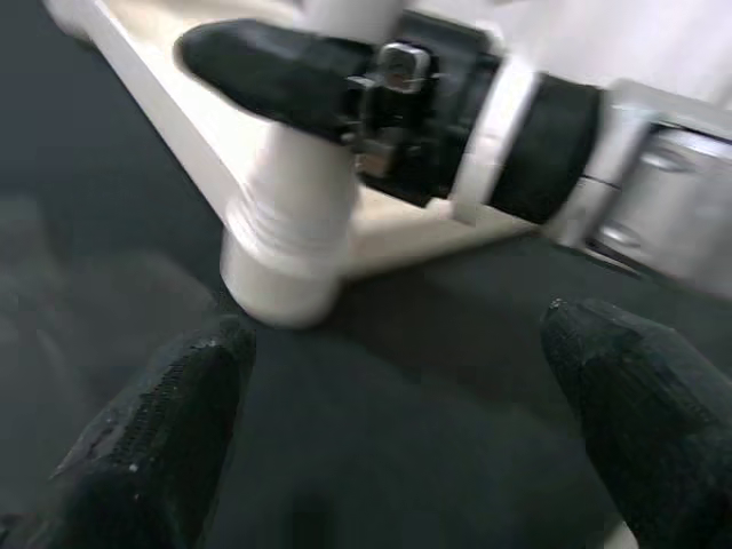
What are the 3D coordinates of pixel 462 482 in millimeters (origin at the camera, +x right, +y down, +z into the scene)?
(36, 81, 181)

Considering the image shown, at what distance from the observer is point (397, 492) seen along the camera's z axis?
17.0cm

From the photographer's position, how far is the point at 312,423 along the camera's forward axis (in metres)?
0.180

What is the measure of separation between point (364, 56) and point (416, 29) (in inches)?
0.66

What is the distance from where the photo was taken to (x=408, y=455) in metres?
0.182

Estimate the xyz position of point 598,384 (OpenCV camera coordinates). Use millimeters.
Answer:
(39, 19, 79)

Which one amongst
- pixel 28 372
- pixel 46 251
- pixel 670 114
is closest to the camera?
pixel 670 114

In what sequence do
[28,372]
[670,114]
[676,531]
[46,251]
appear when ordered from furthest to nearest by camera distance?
[46,251] → [28,372] → [670,114] → [676,531]

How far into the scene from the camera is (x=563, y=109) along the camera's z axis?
124 mm

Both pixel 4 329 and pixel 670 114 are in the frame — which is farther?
pixel 4 329

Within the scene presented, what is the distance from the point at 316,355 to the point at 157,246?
0.099 m

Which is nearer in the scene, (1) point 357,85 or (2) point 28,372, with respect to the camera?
(1) point 357,85

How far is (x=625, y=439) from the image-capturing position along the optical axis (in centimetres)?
7.3

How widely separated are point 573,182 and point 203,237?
0.185 meters

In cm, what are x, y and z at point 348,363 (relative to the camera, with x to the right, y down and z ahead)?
(-1.0, 3.9, 20.6)

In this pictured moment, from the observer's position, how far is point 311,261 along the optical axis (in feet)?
0.669

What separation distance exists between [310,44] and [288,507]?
5.77 inches

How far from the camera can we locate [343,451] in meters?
0.176

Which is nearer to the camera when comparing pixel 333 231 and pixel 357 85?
pixel 357 85

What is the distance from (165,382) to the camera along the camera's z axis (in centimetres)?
7.0

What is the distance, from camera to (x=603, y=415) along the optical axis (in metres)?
0.078

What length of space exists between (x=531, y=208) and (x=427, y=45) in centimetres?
5.5

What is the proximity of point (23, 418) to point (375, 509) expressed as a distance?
12.2cm
